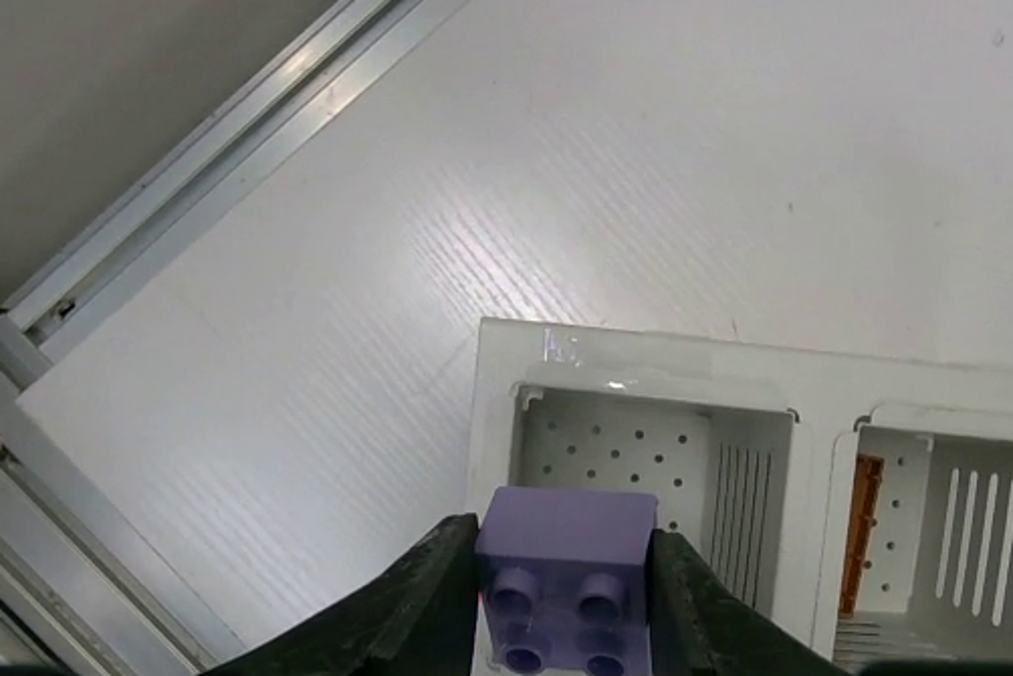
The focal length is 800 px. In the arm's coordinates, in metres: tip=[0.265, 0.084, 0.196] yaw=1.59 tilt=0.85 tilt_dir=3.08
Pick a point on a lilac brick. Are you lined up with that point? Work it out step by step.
Lilac brick: at (561, 549)
Going straight down, the gripper lands at: (563, 543)
Offset right in the image ≈ -0.001 m
Offset up in the image ≈ -0.001 m
Image right, in the arm's axes = (cos(yaw), sin(yaw)) = (cos(1.59), sin(1.59)) = (-0.019, 1.000)
Image up, in the arm's axes = (-sin(yaw), cos(yaw)) = (-1.000, -0.019)
Move = offset right · image right + offset up · image up = -0.001 · (-0.019, 1.000) + (-0.001) · (-1.000, -0.019) = (0.001, -0.001) m
Target = tip + move = (0.265, 0.084) + (0.001, -0.001) = (0.266, 0.083) m
Distance to move = √(0.001² + (-0.001)²) = 0.001 m
Lined up (within 0.02 m)? 0.001 < 0.02, so yes
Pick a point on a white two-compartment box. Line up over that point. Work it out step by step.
White two-compartment box: at (995, 547)
Going straight down, the gripper lands at: (563, 543)
Offset right in the image ≈ 0.153 m
Offset up in the image ≈ -0.019 m
Image right, in the arm's axes = (cos(yaw), sin(yaw)) = (cos(1.59), sin(1.59)) = (-0.019, 1.000)
Image up, in the arm's axes = (-sin(yaw), cos(yaw)) = (-1.000, -0.019)
Move = offset right · image right + offset up · image up = 0.153 · (-0.019, 1.000) + (-0.019) · (-1.000, -0.019) = (0.016, 0.153) m
Target = tip + move = (0.265, 0.084) + (0.016, 0.153) = (0.281, 0.237) m
Distance to move = √(0.016² + 0.153²) = 0.154 m
Lined up to begin with (within 0.02 m)? 0.154 ≥ 0.02, so no
